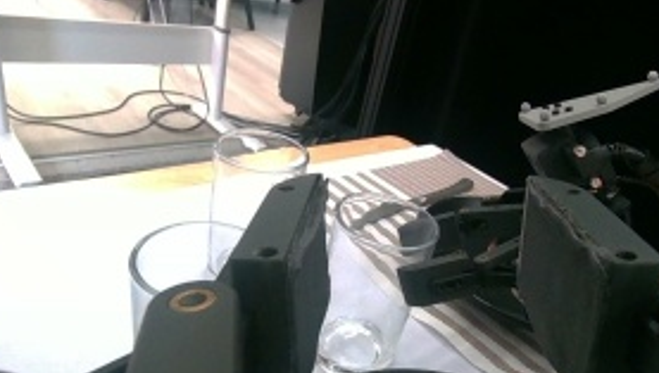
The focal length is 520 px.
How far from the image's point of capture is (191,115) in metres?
2.297

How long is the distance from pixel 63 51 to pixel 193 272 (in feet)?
5.915

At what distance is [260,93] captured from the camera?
8.895 feet

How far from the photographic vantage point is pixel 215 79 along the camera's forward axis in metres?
2.192

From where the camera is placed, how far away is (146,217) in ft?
1.494

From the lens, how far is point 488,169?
5.192 feet

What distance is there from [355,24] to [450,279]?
1.708 meters

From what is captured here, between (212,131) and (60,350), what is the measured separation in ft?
6.322

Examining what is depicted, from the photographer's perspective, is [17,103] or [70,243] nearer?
[70,243]

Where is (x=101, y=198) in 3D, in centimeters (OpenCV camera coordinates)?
(-19.7, 1.1, 47.6)

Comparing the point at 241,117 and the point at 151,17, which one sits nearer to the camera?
the point at 241,117

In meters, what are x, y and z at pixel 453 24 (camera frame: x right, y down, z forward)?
(0.387, -0.501, 1.601)

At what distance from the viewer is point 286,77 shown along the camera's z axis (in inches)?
93.50

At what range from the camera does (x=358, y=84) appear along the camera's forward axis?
1.914 m

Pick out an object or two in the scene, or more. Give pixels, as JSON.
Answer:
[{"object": "short glass", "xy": [372, 286]}]

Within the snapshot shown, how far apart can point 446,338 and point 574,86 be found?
115.7cm

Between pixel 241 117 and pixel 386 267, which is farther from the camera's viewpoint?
pixel 241 117

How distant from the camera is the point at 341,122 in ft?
6.654
